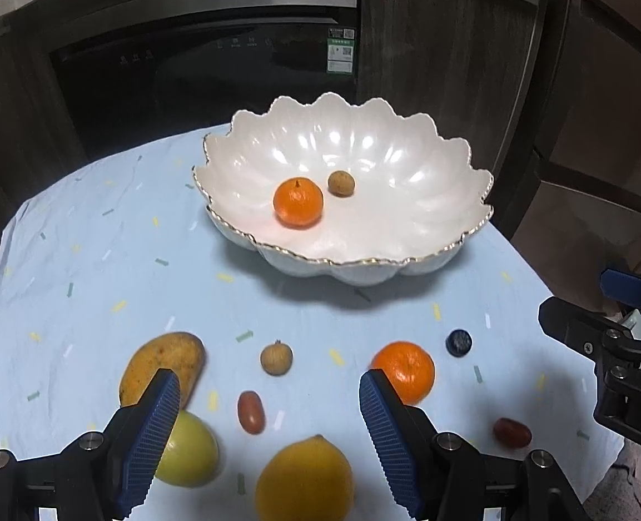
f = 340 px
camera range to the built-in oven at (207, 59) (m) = 0.497
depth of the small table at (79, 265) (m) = 0.283
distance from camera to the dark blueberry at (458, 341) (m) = 0.246
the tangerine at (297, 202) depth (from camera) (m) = 0.304
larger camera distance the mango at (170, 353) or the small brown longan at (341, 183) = small brown longan
